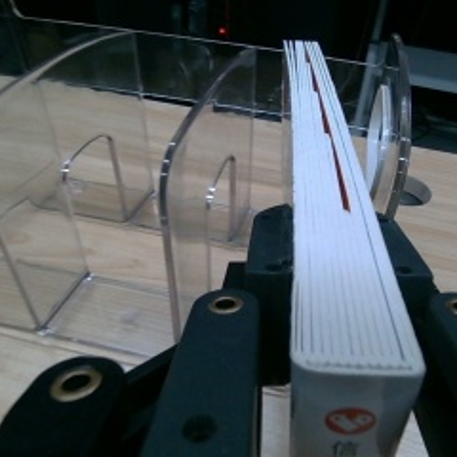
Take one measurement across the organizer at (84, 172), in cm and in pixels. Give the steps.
Real span: about 17.0 cm
Edge pixels: (47, 335), (99, 27)
Span in pixels = sqrt((99 - 47)^2 + (335 - 27)^2) = 312 px
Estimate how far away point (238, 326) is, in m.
0.068
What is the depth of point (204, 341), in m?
0.065
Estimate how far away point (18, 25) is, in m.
0.251
